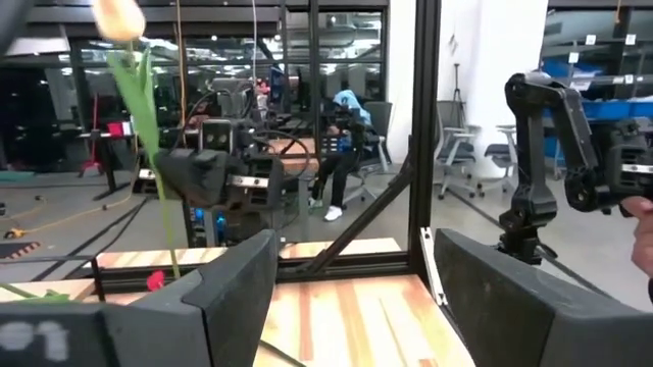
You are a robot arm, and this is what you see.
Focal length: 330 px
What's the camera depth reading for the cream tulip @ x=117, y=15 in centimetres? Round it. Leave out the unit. 25
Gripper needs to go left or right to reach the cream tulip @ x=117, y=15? left
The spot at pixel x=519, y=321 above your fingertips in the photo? no
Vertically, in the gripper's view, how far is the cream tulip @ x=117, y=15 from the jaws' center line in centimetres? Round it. up: 9
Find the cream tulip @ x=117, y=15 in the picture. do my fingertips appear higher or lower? lower
